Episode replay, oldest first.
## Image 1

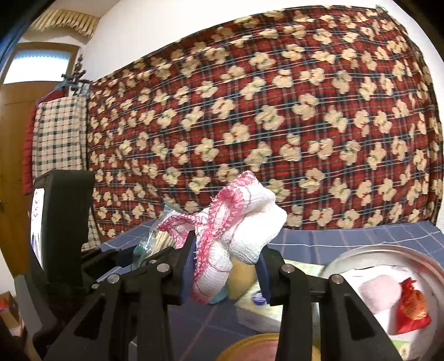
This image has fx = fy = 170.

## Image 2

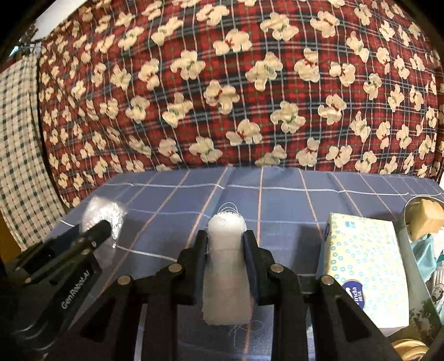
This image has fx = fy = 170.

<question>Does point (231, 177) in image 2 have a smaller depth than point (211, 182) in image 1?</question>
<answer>yes</answer>
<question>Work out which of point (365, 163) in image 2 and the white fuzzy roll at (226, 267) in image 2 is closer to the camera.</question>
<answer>the white fuzzy roll at (226, 267) in image 2</answer>
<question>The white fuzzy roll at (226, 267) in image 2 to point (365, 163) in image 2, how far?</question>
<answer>47.3cm</answer>
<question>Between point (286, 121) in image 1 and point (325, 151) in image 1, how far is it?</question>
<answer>13.6cm</answer>
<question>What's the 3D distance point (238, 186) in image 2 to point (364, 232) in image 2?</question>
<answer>24.5cm</answer>
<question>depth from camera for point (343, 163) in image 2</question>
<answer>35.8cm</answer>
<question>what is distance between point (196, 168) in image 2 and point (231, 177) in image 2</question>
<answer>11.0cm</answer>
